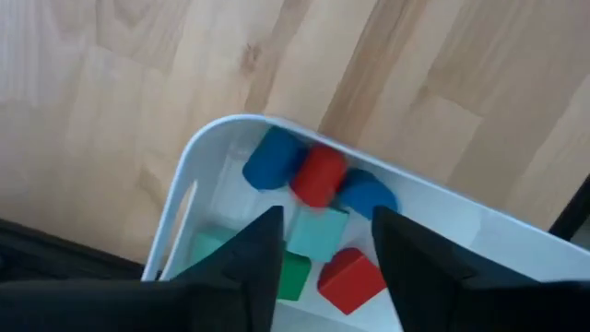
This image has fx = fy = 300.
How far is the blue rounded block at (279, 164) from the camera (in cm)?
17.0
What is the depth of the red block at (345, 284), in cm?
19.8
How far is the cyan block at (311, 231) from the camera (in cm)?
18.4
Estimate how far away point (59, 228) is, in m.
0.20
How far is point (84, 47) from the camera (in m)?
0.17
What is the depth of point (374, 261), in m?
0.21
